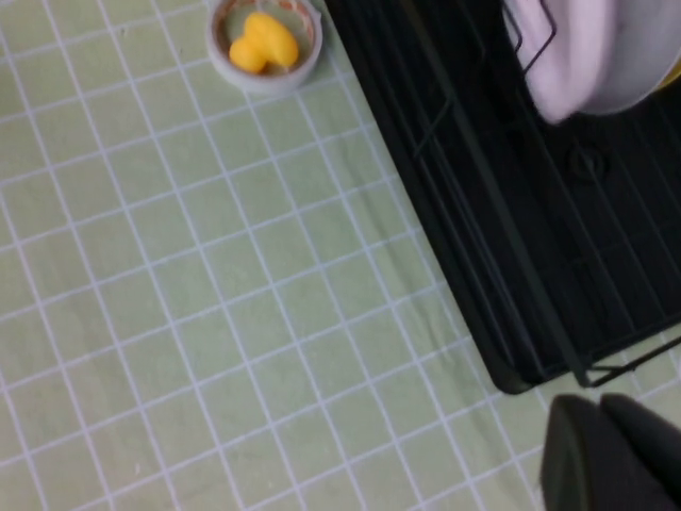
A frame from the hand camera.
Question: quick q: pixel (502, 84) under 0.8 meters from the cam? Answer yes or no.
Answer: Yes

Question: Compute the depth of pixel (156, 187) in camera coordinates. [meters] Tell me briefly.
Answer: Depth: 0.497 meters.

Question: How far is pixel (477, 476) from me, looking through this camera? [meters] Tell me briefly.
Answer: Maybe 0.488 meters.

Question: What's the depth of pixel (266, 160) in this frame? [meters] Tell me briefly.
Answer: Close to 0.512 meters.

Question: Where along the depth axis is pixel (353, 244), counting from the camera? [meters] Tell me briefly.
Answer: About 0.511 meters from the camera.

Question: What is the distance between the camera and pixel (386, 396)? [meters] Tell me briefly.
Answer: 0.490 meters, roughly.

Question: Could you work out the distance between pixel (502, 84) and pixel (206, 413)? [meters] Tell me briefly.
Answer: Somewhere around 0.350 meters.

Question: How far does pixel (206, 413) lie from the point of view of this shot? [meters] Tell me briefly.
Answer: 0.469 meters or so.

